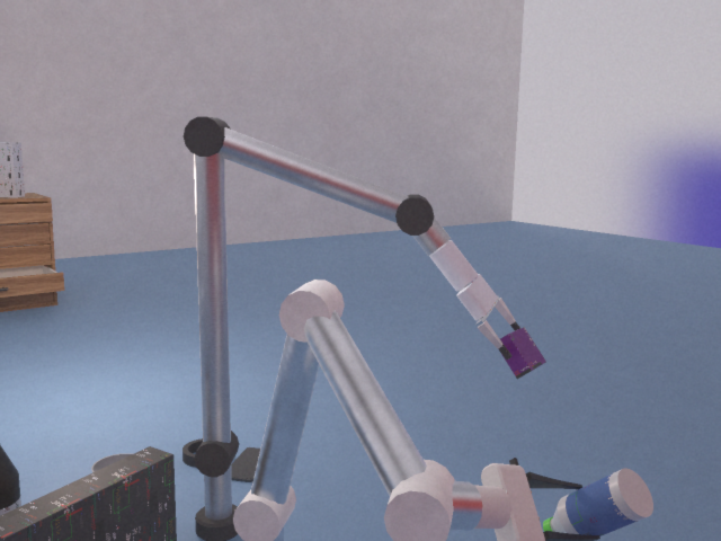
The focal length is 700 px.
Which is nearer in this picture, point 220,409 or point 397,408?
point 220,409

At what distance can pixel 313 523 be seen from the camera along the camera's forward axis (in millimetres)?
1306

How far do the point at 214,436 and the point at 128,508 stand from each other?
0.628 ft

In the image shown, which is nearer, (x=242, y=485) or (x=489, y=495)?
(x=489, y=495)

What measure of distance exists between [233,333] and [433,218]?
1.559 metres

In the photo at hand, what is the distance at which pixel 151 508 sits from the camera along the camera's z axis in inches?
43.90

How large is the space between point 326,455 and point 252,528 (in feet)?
1.771

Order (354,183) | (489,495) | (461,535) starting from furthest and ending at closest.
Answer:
(461,535) → (354,183) → (489,495)

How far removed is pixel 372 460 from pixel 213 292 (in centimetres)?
45.6

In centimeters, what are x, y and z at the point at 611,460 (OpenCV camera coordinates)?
(56.9, 43.1, 158.7)

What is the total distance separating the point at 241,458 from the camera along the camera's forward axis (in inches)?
60.94

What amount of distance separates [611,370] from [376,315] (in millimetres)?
981

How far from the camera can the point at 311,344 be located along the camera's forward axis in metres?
0.962

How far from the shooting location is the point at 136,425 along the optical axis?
173.2 cm

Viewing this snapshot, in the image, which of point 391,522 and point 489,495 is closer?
point 391,522

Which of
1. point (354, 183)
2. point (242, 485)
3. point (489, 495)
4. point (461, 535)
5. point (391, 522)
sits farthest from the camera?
point (242, 485)

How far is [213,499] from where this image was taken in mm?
1240

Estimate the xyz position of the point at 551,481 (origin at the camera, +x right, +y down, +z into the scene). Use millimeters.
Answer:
(260, 287, 951)

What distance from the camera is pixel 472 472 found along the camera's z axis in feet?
4.974

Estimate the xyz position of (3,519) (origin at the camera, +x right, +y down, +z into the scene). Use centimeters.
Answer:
(-48.1, 33.5, 94.3)

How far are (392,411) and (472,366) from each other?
1392 mm

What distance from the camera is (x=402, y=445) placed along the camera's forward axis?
837 millimetres

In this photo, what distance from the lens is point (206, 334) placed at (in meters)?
1.185
